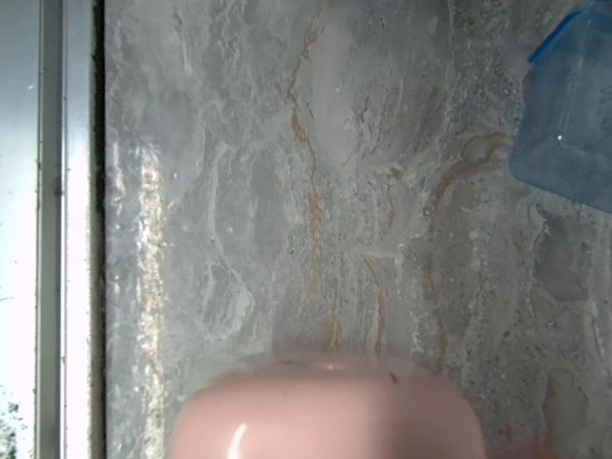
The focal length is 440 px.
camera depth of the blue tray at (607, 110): 152 millimeters.
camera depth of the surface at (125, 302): 155 millimeters.
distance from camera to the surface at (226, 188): 165 millimeters.
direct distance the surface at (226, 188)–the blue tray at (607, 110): 137 millimeters.
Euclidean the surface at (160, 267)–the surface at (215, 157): 43 millimeters.
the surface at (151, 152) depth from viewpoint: 167 millimeters.
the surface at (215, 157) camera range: 167 millimeters.
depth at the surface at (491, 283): 161 millimeters.
